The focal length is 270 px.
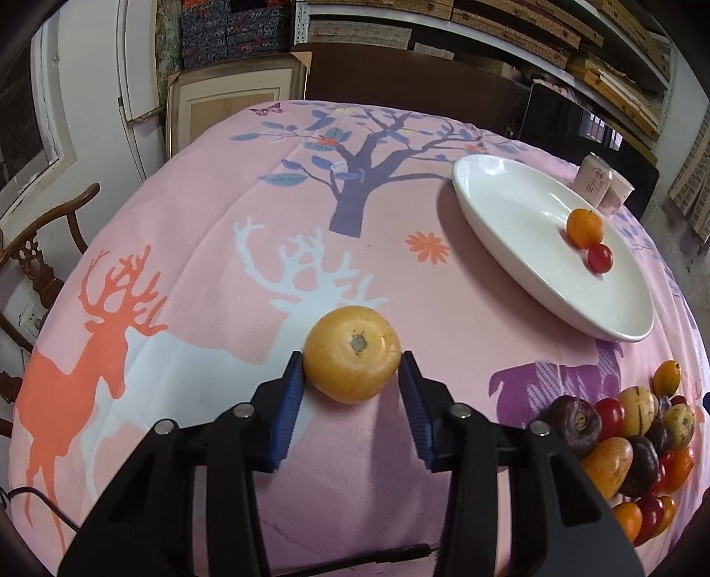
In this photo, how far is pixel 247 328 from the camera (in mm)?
135

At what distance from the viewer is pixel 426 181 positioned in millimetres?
254

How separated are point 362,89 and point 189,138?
766 mm

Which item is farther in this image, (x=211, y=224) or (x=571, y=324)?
(x=211, y=224)

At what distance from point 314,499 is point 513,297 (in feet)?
0.58

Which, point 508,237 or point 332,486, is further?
point 508,237

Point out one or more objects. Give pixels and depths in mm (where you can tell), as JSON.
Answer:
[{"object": "yellow-orange round fruit", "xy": [353, 353], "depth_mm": 105}, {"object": "red cherry tomato", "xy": [600, 258]}, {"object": "wooden chair", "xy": [31, 249]}, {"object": "white plate", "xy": [524, 231], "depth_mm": 218}]

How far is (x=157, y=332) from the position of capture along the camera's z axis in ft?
0.41

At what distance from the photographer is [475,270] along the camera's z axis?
0.603ft

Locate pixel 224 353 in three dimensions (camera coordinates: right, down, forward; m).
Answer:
(-0.063, 0.031, 0.124)

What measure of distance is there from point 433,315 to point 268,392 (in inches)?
4.17

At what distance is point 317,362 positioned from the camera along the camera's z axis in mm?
106

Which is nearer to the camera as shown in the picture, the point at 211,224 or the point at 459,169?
the point at 211,224

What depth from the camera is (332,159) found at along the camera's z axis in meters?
0.27

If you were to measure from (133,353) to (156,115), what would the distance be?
4.433 feet

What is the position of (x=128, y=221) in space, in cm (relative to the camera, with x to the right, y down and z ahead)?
(-19.2, -6.1, 17.3)

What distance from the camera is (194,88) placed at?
770 mm

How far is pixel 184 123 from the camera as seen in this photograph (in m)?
0.86
